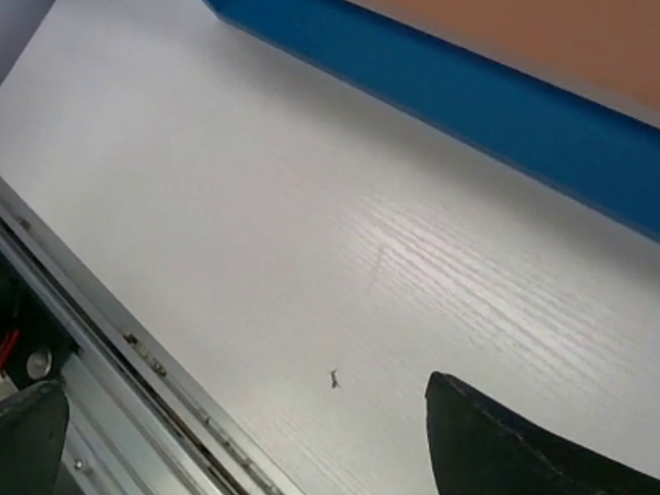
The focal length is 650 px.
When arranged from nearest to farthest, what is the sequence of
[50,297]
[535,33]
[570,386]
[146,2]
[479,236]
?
[535,33] < [570,386] < [479,236] < [50,297] < [146,2]

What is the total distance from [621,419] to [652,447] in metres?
0.02

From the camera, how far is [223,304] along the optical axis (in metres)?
0.49

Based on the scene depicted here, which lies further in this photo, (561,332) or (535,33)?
(561,332)

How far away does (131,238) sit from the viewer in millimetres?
555

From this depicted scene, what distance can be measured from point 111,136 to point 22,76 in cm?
19.0

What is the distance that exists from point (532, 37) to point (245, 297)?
27.3 cm

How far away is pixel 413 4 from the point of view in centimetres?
32.4

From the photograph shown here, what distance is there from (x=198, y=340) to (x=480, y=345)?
211 mm

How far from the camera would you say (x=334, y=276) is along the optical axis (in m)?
0.46

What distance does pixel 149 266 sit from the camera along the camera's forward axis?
53.5 centimetres

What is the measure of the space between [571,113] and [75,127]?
46.0cm

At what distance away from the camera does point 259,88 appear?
1.791 ft

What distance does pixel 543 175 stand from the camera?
1.338 feet

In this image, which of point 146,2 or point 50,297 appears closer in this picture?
point 50,297

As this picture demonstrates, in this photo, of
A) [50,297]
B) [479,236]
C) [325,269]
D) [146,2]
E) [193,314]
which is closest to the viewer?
[479,236]

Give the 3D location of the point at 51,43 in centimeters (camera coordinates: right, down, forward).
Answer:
(-30.5, -22.3, 70.6)

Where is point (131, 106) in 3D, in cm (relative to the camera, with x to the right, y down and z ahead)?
(-18.8, -13.3, 61.3)

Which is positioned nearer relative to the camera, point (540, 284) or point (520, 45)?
point (520, 45)

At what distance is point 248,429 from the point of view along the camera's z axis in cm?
44.4

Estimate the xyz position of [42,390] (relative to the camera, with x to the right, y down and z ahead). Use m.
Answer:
(-0.059, 0.029, 0.127)

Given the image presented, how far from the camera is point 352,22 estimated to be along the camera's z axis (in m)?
0.51

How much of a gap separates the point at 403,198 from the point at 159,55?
305mm
